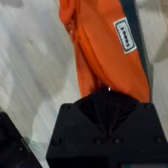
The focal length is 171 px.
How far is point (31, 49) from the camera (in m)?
0.29
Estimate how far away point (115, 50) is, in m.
0.19
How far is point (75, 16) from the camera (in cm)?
15.7
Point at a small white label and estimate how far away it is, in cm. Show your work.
Location: (125, 35)
Endpoints: (119, 19), (130, 51)
Apparent span = sqrt((130 - 119)**2 + (51 - 19)**2) = 34 px
Real span ~ 4.0 cm
Distance = focal length * real span / apparent span = 171 * 4.0 / 34 = 20.1 cm
